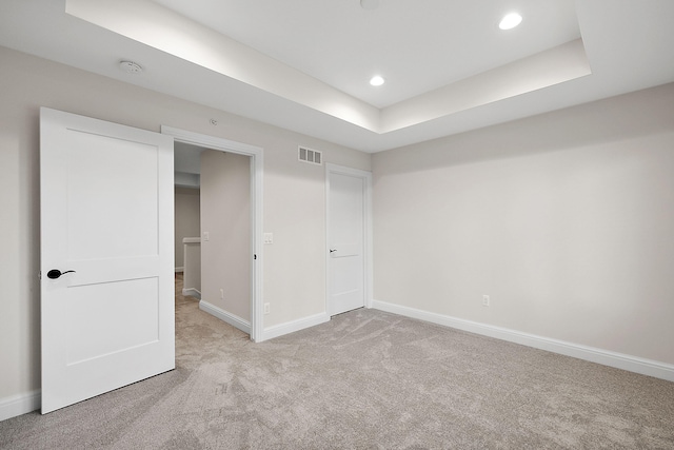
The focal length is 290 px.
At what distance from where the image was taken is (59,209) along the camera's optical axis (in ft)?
6.67

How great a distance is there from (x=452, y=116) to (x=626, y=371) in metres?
2.88

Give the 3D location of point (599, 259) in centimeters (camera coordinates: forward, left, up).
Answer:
(278, -251, -33)

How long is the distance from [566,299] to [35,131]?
4.77 metres

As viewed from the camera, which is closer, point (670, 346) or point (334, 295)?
point (670, 346)

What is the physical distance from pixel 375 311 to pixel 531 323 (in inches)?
80.4

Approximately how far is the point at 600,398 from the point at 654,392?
1.64 ft

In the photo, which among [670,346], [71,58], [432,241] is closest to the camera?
[71,58]

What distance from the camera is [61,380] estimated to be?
6.68 feet

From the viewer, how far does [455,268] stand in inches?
148

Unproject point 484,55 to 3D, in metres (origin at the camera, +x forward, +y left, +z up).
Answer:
(2.60, -1.32, 1.52)

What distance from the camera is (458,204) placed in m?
3.73

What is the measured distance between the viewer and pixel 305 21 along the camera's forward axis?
2.19 meters

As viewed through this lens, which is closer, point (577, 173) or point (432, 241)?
point (577, 173)

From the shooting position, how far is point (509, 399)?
2.17m

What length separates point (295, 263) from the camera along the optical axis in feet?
12.0

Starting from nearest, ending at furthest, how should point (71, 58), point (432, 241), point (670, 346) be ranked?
point (71, 58) < point (670, 346) < point (432, 241)

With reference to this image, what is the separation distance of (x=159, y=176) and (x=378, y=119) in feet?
8.54

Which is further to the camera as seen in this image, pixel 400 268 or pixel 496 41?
pixel 400 268

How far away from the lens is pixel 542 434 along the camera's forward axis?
71.1 inches

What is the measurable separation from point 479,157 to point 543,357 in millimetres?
2262

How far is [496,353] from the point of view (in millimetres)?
2982

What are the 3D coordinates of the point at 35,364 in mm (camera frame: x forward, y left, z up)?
(2045, 2123, -978)
